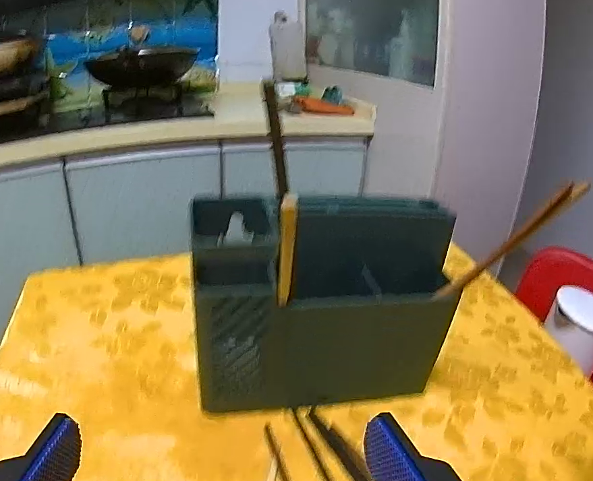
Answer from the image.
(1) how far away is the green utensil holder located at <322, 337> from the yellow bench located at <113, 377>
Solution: 20.0 cm
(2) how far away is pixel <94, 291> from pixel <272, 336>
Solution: 29.0 cm
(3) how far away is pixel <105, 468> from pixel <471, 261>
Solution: 58.0 cm
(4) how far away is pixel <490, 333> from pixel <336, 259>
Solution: 26.6 cm
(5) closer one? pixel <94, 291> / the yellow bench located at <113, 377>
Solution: the yellow bench located at <113, 377>
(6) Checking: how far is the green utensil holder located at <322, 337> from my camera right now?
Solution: 29.9 cm
